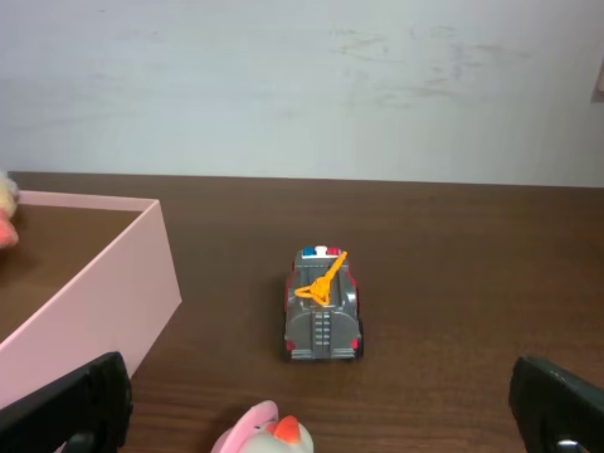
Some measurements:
To centre the box at pixel column 64, row 315, which direction would be productive to pan, left or right? left
Is the right half of the image free of the part of the box at pixel column 64, row 315? yes
